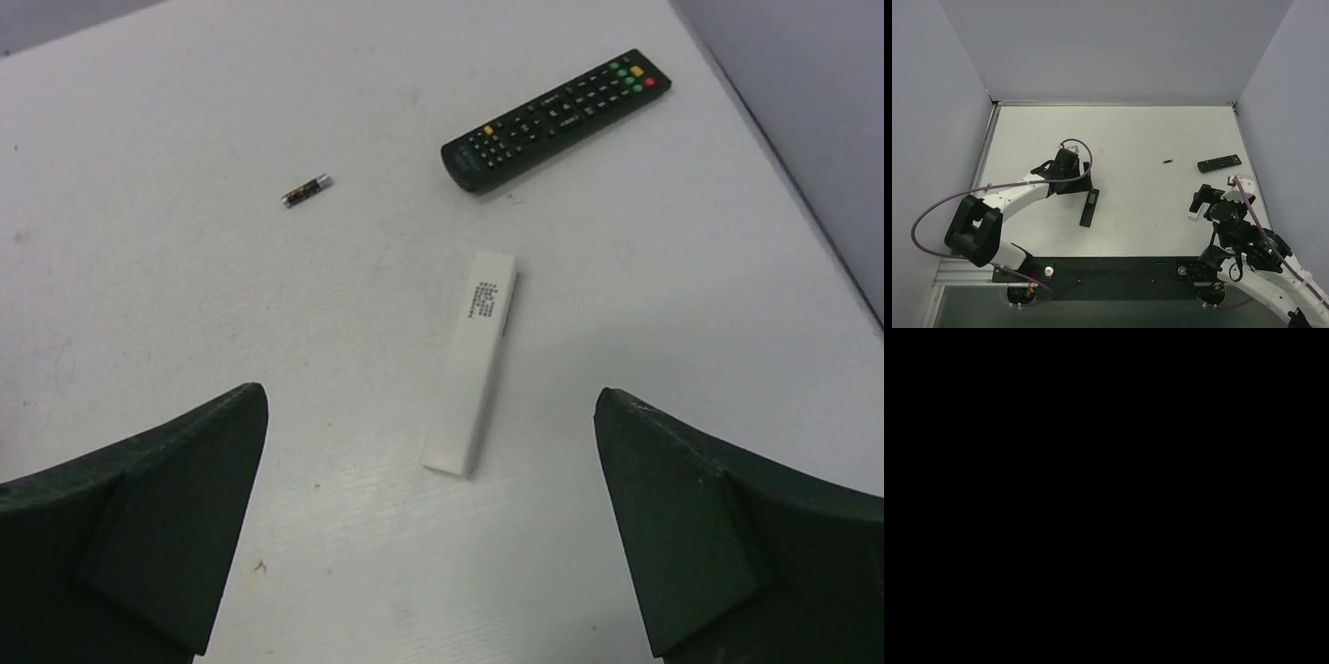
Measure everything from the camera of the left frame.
**Question:** Tell me whether the white slim remote located at column 473, row 359 is left or right of the end effector.
**Answer:** Right, I think.

**Question:** How far is the white slim remote located at column 473, row 359 beyond where the jaws currently end, along the gripper axis, in mm?
**Answer:** The white slim remote located at column 473, row 359: 129mm.

